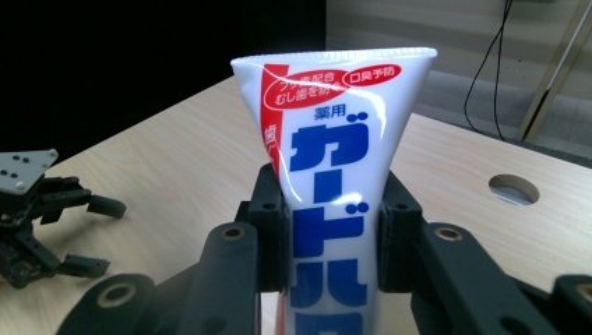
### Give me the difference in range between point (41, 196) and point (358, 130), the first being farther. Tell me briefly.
Estimated 0.244m.

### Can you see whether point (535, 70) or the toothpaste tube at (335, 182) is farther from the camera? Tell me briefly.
My answer is point (535, 70).

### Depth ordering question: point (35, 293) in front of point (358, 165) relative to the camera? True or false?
false

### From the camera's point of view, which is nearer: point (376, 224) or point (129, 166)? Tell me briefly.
Pretty sure it's point (376, 224).

